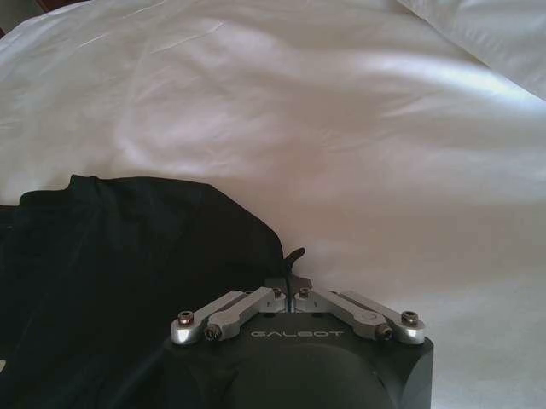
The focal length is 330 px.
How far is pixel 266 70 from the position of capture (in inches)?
16.21

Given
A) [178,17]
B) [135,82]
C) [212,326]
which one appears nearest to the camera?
[212,326]

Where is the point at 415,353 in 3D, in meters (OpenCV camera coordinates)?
(0.047, 0.047, 0.107)

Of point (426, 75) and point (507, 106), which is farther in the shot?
point (426, 75)

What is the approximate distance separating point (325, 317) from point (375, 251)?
0.302 ft

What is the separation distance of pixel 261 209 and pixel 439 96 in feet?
0.596

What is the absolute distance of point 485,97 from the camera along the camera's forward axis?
0.875ft

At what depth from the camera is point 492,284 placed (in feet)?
0.579

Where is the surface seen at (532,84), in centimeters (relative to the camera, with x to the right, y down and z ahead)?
(19.1, -8.9, 24.0)

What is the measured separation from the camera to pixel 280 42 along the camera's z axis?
1.429ft

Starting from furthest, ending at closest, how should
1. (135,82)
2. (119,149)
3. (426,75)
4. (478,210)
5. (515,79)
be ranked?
(135,82)
(119,149)
(426,75)
(515,79)
(478,210)

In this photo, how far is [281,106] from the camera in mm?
356

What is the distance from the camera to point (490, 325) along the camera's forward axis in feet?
0.537

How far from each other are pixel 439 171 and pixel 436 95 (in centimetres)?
9.0

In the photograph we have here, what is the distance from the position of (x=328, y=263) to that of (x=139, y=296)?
0.142 meters

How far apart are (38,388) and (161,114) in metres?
0.314

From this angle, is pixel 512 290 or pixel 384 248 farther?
pixel 384 248

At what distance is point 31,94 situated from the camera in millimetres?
650

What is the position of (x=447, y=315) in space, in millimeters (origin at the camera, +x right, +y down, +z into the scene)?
(92, 56, 172)

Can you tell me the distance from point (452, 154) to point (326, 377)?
21.5 centimetres

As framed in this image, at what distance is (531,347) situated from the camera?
0.500 feet

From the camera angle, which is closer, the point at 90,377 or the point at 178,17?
the point at 90,377

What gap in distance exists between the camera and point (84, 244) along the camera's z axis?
0.300 meters
